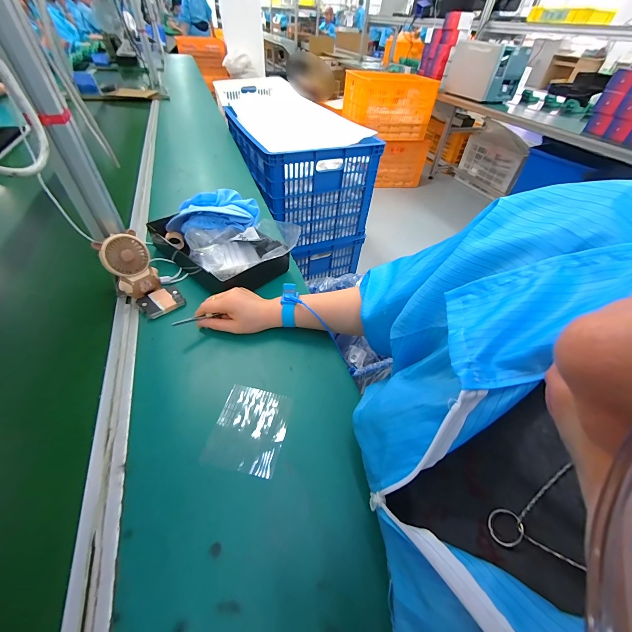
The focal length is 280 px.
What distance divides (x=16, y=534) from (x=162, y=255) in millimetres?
489

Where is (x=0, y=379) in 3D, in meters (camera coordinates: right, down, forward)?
(-0.624, 0.126, 0.563)

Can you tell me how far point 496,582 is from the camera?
0.500 ft

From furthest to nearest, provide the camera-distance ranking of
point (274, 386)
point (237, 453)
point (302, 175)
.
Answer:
point (302, 175)
point (274, 386)
point (237, 453)

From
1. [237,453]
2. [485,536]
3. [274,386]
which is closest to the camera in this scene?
[485,536]

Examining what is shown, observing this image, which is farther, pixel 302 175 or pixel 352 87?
pixel 352 87

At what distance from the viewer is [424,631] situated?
19.3 cm

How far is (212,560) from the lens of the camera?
10.81 inches

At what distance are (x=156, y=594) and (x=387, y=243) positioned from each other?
186.1cm

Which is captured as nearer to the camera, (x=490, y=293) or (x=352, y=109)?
(x=490, y=293)

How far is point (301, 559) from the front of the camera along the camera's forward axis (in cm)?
28.1

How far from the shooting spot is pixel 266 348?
456mm

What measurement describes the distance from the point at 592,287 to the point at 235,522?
0.361 metres

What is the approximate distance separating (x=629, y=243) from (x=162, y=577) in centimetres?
44.1

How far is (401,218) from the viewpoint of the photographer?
1.964 metres

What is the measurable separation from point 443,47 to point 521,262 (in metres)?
2.743

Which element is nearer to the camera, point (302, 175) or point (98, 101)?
point (302, 175)

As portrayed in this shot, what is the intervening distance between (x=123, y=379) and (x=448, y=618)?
1.422 ft

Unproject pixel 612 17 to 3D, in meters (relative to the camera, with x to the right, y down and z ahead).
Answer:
(1.597, -1.608, 1.535)

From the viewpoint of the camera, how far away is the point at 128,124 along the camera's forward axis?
1.545 metres

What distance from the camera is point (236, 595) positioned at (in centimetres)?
26.2

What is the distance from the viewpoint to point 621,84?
4.329ft

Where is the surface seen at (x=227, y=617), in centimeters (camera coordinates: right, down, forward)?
(-7.8, 26.6, 25.1)
